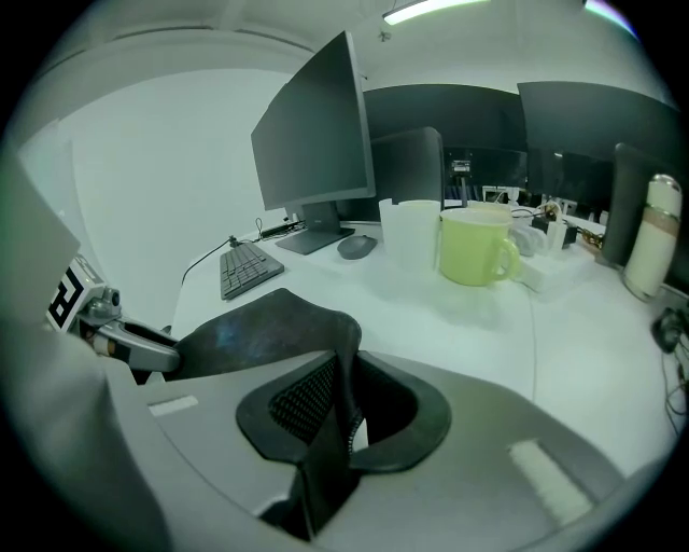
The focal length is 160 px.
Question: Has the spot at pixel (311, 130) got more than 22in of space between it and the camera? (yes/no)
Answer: no

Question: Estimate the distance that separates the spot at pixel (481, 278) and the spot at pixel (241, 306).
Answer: approximately 348mm

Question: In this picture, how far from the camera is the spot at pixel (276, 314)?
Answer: approximately 203mm

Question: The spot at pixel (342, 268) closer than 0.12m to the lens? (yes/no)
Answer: no

